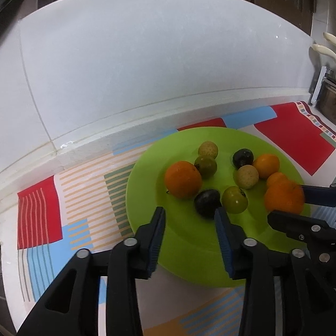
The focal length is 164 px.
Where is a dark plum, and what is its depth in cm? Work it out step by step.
Pixel: (207, 203)
Edges: (199, 215), (216, 189)
Size in pixels = √((216 − 199)² + (215 − 189)²) = 31 px
Real size ≈ 3.0 cm
Distance from the camera = focal length × real size ÷ size in pixels = 164 × 3.0 ÷ 31 = 15.9 cm
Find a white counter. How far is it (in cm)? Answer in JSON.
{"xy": [90, 146], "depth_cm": 19.7}
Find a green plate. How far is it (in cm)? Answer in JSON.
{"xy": [144, 184], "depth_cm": 17.9}
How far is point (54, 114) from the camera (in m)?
0.148
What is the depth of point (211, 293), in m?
0.116
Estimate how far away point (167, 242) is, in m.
0.137
